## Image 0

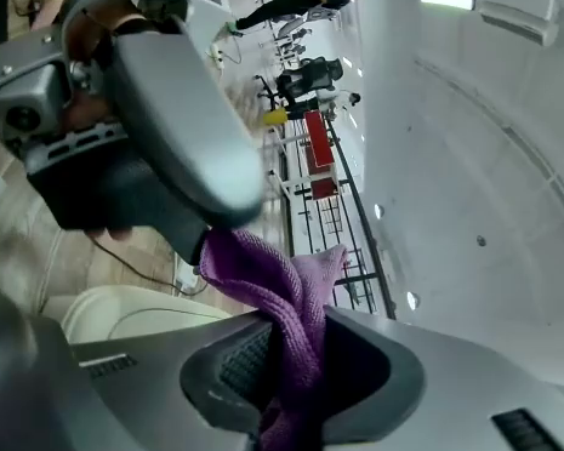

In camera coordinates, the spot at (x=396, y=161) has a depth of four hundred thirty-four centimetres.
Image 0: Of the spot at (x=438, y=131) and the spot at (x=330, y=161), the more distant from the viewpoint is the spot at (x=438, y=131).
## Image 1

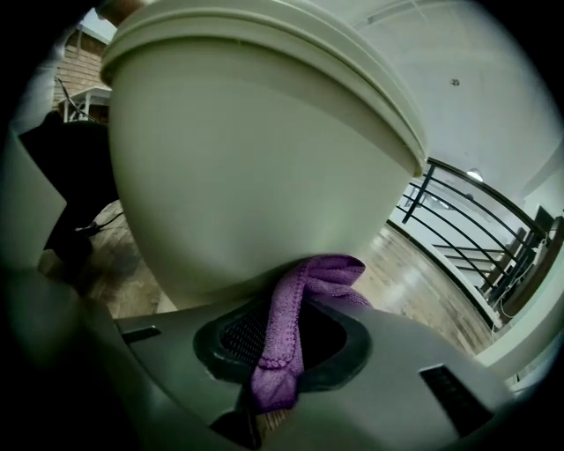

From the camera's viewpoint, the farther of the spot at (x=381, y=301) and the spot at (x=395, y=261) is the spot at (x=395, y=261).
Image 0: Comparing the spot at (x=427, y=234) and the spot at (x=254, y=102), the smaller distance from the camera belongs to the spot at (x=254, y=102).
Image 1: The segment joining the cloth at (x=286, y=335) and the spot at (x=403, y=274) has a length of eighty-seven centimetres.
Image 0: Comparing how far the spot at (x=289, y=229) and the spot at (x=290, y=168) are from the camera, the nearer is the spot at (x=289, y=229).
